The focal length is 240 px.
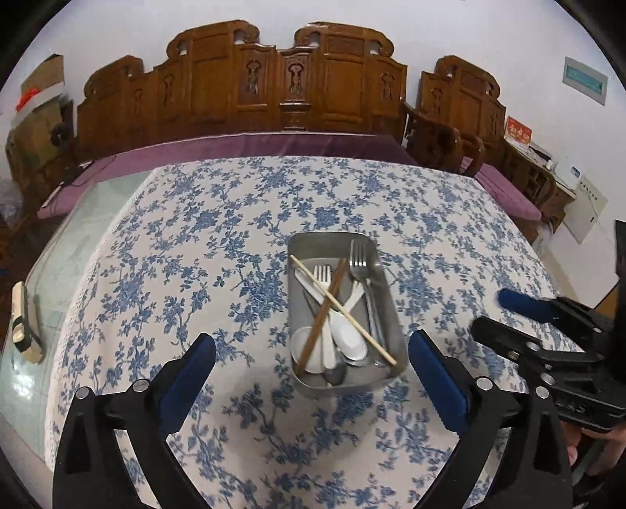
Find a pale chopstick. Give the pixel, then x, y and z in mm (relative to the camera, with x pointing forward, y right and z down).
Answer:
(344,311), at (286, 39, 55)

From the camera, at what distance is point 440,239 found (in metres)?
0.436

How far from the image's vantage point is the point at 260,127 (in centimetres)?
107.7

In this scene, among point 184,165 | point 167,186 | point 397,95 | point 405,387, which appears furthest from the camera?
point 397,95

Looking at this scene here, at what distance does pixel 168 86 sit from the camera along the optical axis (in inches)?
33.71

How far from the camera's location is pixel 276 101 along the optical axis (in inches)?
39.76

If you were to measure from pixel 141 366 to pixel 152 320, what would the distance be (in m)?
0.070

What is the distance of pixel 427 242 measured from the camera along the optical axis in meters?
0.424

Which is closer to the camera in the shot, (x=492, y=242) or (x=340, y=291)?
(x=340, y=291)

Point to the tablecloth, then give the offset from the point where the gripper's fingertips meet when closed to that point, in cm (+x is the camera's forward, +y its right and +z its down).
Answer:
(196, 255), offset (23.3, -19.2, -5.3)

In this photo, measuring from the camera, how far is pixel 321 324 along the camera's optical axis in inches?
10.74

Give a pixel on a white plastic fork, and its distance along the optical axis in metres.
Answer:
[323,274], 0.347 metres

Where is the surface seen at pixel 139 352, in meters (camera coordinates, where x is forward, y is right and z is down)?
(0.245, -0.232, 0.115)

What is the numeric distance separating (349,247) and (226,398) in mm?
267

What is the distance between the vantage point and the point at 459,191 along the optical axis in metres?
0.595

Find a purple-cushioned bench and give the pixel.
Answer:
(250, 145)

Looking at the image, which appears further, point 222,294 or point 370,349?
point 222,294

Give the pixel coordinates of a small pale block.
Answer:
[24, 329]

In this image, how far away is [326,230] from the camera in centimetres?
42.2

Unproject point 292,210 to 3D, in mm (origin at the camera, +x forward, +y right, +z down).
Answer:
(454, -38, -107)

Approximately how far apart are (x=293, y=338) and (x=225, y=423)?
0.127m

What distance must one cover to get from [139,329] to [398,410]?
1.164 feet

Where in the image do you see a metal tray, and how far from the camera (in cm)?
(385, 290), 29.2 cm
